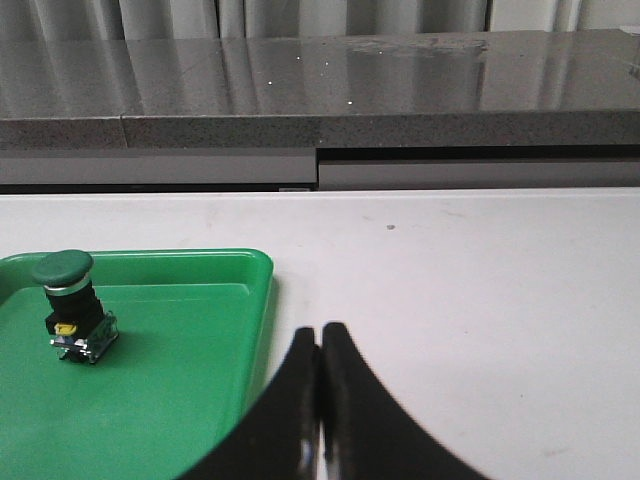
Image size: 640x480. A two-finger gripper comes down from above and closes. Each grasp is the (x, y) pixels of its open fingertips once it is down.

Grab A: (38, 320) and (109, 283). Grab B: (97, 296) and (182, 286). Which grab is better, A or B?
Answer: A

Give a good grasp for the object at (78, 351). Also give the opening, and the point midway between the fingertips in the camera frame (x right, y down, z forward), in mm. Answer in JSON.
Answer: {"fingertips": [[25, 317], [118, 286]], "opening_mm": 59, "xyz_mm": [-167, 50, 342]}

